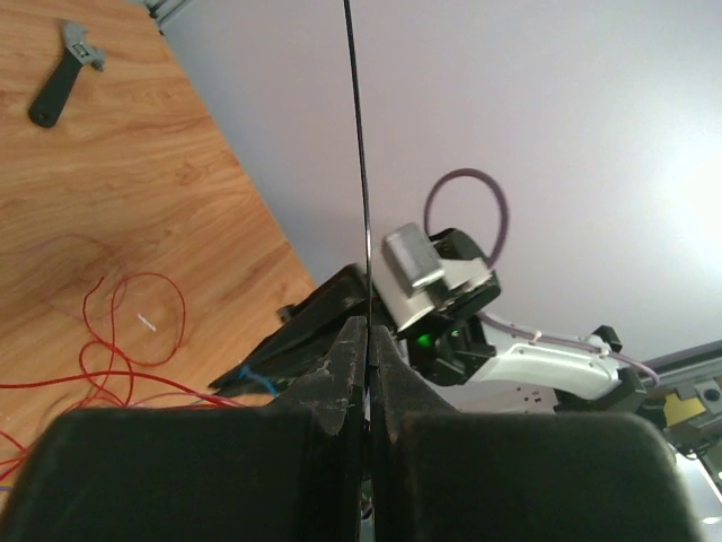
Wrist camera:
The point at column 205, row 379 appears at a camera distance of 51.7 cm.
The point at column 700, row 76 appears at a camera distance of 64.9 cm.
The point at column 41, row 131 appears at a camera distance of 45.4 cm.
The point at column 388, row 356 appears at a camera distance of 11.0 cm.
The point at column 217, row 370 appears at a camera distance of 54.0 cm.
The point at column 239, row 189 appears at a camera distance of 75.2 cm.
